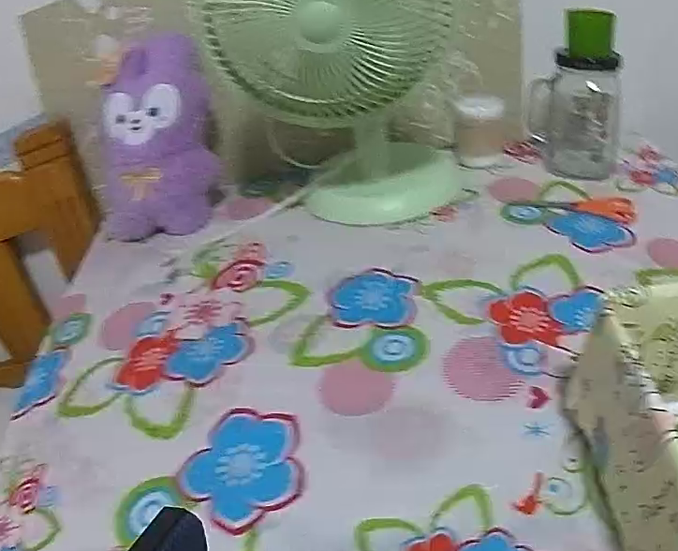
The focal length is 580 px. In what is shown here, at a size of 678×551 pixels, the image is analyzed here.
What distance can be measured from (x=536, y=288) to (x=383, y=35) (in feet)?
0.775

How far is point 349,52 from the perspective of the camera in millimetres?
434

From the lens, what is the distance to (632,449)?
224 mm

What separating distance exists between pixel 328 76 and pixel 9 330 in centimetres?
61.0

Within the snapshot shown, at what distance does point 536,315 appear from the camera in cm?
41.1

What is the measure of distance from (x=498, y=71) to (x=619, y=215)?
25.5 centimetres

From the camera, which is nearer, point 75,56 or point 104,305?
point 104,305

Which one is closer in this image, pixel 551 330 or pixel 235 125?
pixel 551 330

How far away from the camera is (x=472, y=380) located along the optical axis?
1.205 feet

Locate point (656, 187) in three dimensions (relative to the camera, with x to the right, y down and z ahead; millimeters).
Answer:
(339, -104, 553)

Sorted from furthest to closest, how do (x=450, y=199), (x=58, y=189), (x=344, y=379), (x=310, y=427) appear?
(x=58, y=189) > (x=450, y=199) > (x=344, y=379) > (x=310, y=427)

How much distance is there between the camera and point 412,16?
1.379ft

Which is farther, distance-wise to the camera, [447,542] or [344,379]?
[344,379]

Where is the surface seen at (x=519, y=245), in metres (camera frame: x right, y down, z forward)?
(0.158, -0.029, 0.493)

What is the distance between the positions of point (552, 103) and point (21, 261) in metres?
0.703

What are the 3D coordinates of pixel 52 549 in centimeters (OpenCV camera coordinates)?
(-19.2, 16.4, 30.7)

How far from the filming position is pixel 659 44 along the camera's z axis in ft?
2.101

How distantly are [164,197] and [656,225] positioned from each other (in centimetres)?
49.9

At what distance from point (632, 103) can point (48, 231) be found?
0.782 metres

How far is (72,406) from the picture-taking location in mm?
417

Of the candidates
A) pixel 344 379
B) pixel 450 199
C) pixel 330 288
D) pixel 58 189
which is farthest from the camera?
pixel 58 189

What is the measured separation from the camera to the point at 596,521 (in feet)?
0.863

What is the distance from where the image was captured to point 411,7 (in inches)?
16.36
